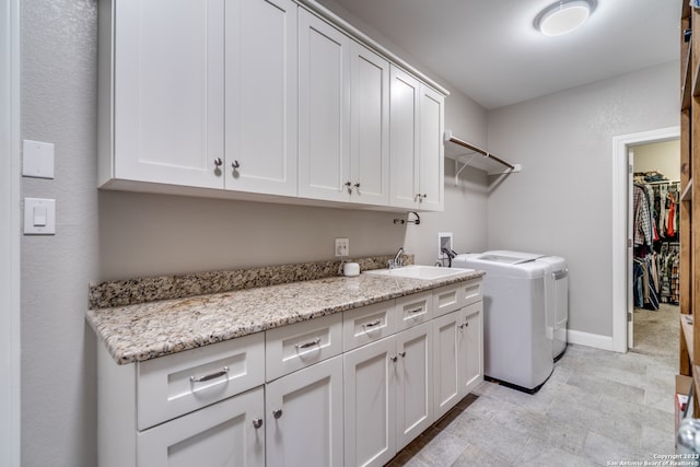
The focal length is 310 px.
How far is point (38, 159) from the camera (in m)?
1.011
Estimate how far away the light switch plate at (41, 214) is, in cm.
101.5
